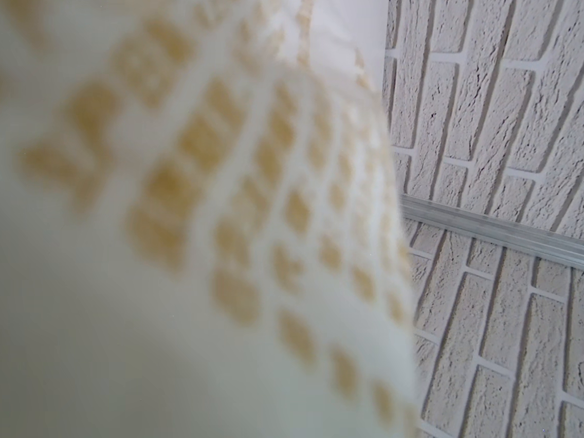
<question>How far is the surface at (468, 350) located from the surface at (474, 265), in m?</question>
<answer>0.161 m</answer>
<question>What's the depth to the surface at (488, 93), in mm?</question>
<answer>560 mm</answer>
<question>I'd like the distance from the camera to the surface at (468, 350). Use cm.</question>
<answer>55.9 cm</answer>
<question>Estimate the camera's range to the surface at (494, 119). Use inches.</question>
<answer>22.9 in</answer>
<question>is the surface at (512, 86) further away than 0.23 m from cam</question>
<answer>Yes</answer>
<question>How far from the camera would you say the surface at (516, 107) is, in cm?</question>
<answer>56.2 cm</answer>
